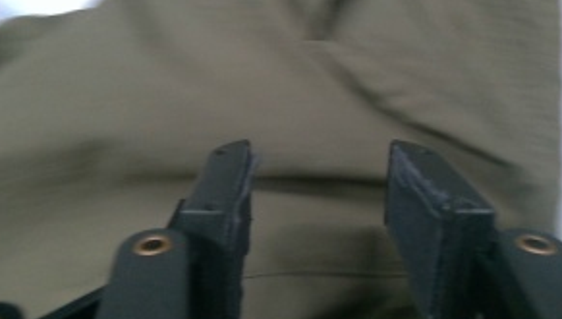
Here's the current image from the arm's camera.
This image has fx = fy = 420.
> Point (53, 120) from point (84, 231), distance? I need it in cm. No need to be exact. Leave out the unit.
5
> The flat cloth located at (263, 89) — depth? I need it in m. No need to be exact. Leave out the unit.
0.19
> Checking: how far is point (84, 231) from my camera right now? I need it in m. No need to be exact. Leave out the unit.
0.18
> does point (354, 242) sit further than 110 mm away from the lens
Yes
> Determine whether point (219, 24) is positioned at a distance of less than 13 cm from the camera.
No
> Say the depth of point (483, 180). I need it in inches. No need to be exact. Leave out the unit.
7
